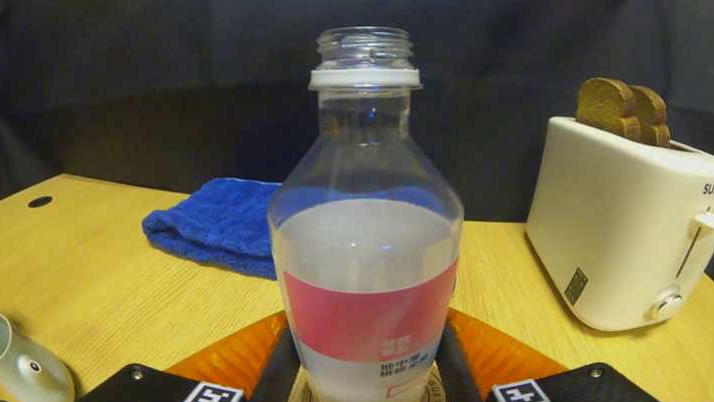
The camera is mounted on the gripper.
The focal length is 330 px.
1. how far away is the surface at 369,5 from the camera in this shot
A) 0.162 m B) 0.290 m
B
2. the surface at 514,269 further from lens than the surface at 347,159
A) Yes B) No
A
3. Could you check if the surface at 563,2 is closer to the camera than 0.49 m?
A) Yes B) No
A
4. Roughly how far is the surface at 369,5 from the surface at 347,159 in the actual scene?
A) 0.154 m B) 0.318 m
B
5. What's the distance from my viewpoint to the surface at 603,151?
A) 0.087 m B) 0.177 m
B
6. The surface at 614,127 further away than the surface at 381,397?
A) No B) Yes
B
